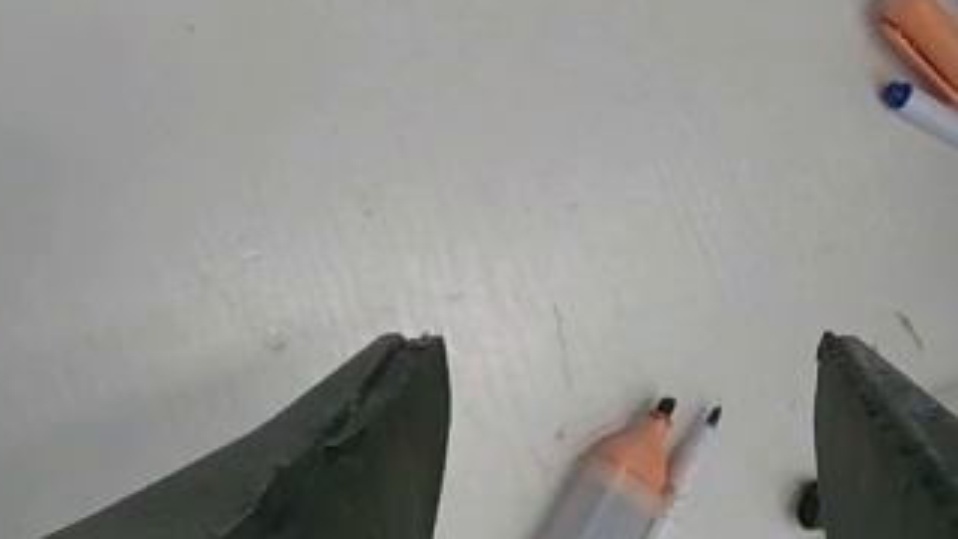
- After a vertical cut through the gripper's center, which piece, left or right, should I keep to get rid of the orange cap at (x=941, y=55)?
- left
- Which side of the frame, left or right, is free of the orange cap at (x=941, y=55)?
- left
